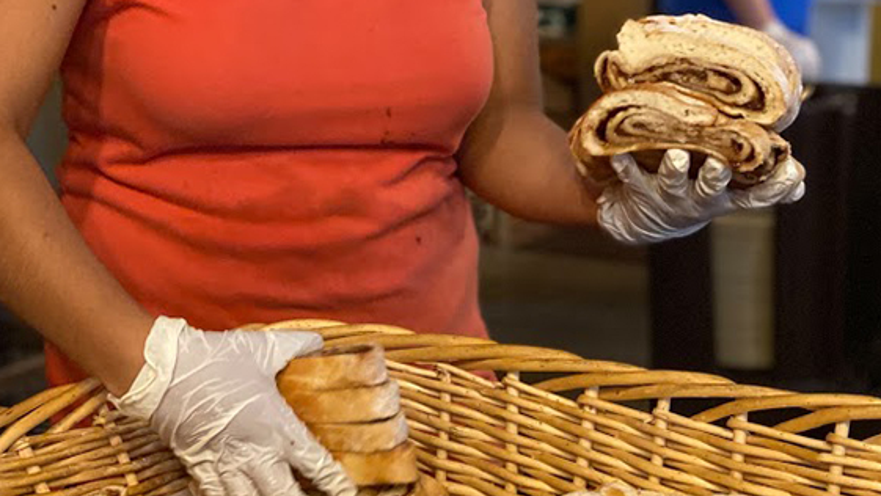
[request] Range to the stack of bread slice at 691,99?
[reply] 1527 mm
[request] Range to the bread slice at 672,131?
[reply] 1552 mm
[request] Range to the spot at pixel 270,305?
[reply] 1784 mm
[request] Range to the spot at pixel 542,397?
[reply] 1672 mm
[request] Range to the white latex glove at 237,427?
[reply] 1522 mm
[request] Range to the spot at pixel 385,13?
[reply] 1727 mm
